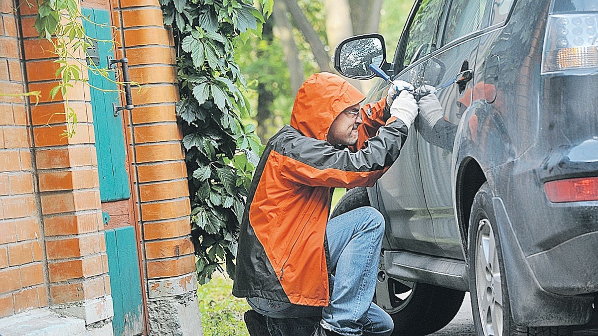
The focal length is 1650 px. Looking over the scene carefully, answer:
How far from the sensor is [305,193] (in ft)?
24.7

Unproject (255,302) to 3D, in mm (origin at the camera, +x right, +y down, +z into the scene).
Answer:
(-207, 638, 7836)

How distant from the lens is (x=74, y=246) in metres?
7.46

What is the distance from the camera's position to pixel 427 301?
30.9 feet

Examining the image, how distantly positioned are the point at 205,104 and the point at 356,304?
7.62 ft

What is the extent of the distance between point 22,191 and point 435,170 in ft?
5.97

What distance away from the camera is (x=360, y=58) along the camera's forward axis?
352 inches

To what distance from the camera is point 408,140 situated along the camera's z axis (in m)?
7.89

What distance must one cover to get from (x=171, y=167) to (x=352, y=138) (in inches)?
69.3

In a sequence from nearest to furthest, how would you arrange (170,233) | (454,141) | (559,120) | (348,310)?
(559,120) < (454,141) < (348,310) < (170,233)

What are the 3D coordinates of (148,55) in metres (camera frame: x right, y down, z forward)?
(-0.84, -0.62, 9.16)

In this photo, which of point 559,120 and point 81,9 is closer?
point 559,120

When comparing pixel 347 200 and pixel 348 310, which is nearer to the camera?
pixel 348 310

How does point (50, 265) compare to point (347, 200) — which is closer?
point (50, 265)

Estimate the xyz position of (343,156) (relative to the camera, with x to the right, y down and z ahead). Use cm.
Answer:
(19, -5, 723)

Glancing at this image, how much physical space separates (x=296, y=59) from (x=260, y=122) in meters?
12.7

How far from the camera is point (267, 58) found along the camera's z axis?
50.2m

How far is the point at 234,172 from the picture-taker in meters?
9.84

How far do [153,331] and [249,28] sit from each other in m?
1.99

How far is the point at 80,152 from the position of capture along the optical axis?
25.0ft

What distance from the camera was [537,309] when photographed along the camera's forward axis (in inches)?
197

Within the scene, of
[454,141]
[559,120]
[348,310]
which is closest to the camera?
[559,120]

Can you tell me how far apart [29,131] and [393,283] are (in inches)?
117
